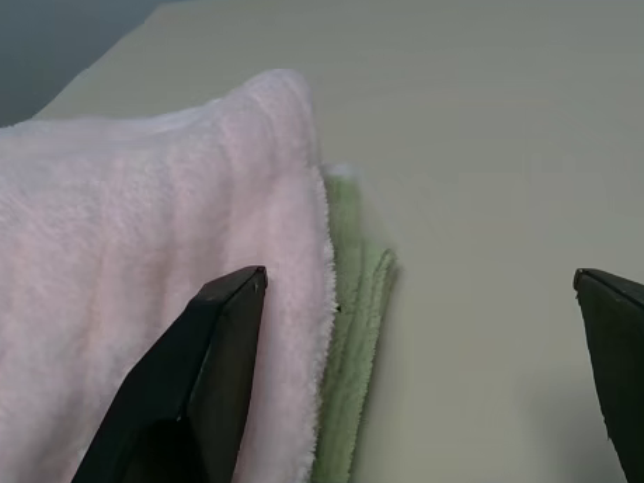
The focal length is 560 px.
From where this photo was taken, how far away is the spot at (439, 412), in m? 0.169
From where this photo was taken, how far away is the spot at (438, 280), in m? 0.221
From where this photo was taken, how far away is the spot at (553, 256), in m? 0.216
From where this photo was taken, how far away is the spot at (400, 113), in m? 0.371
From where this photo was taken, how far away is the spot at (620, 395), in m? 0.095
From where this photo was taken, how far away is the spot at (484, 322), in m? 0.195
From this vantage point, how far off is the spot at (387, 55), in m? 0.482
